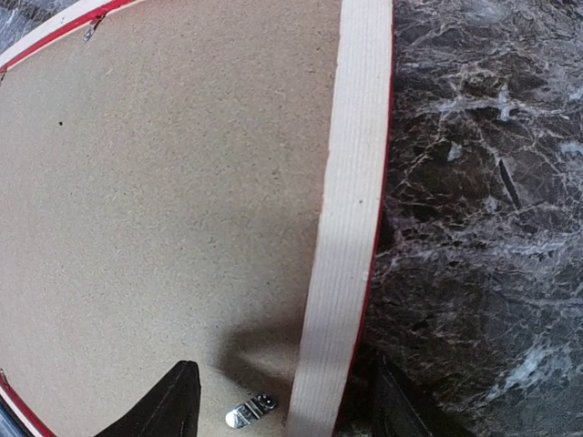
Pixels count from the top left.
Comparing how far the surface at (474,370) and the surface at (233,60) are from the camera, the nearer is the surface at (474,370).
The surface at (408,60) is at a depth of 9 centimetres.
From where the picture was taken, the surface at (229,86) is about 11 centimetres away.
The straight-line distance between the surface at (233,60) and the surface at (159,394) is 11 centimetres.
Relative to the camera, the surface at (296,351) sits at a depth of 10 centimetres.
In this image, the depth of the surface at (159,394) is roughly 7 centimetres.
